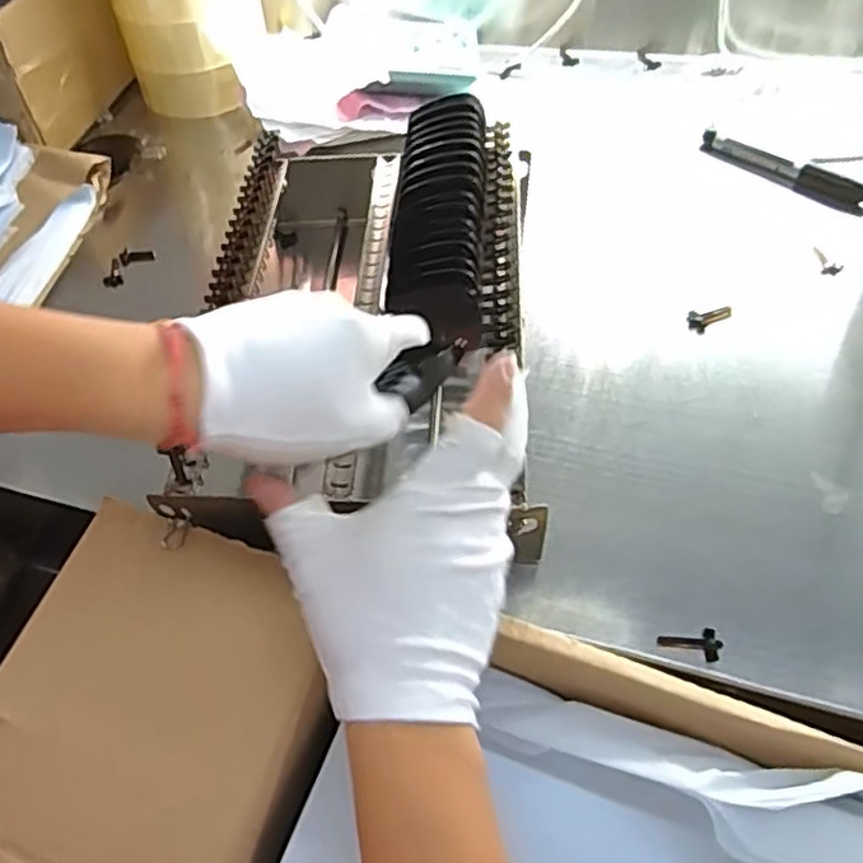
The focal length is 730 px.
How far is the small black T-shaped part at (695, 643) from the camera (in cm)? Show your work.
Endpoints: (656, 638), (719, 658)
Actual size: about 3.4 cm
Size in pixels = sqrt((719 - 656)^2 + (658 - 638)^2) = 66 px
Distance from the camera = focal length * actual size / size in pixels = 730 * 3.4 / 66 = 37.6 cm
